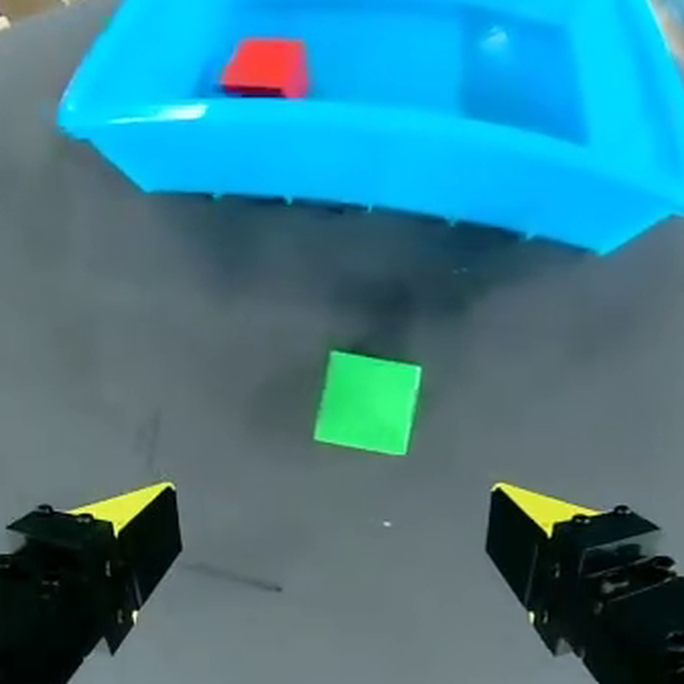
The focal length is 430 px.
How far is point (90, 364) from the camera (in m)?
0.173
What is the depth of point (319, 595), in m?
0.156
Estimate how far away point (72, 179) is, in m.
0.187
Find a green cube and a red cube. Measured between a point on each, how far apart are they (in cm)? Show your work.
Green cube: at (368, 402), depth: about 13.8 cm
Red cube: at (264, 67), depth: about 15.2 cm
Difference across the image: about 14.2 cm
Depth difference = 15.2 - 13.8 = 1.4 cm
Distance = sqrt(difference across the image^2 + depth difference^2) = sqrt(14.2^2 + 1.4^2) = 14.3 cm
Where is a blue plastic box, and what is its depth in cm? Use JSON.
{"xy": [392, 173], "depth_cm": 14.0}
